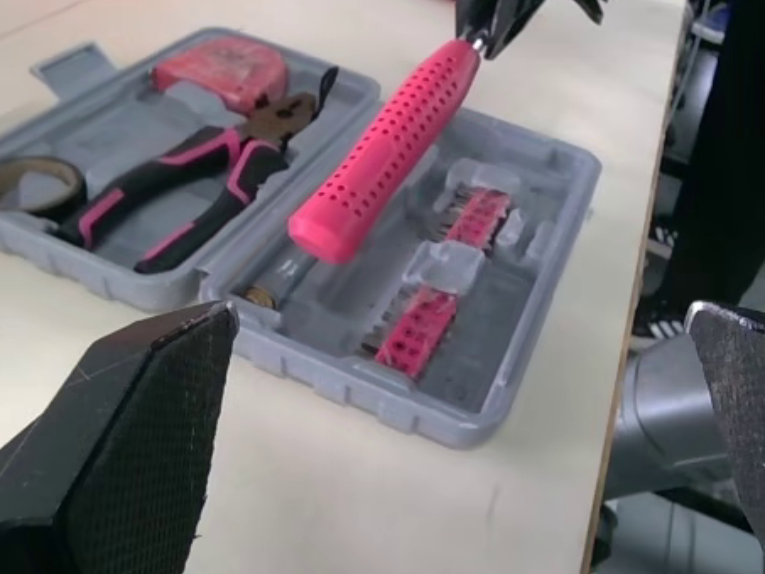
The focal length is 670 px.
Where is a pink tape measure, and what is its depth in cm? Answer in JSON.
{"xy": [220, 70], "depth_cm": 35.8}
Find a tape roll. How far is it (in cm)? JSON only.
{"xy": [24, 183], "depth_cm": 28.5}
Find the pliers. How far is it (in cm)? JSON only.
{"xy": [252, 169], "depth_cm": 30.2}
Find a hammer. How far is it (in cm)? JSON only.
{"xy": [387, 147], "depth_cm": 22.2}
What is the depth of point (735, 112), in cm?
101.3
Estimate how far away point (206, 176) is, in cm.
30.5
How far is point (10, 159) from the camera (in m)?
0.290
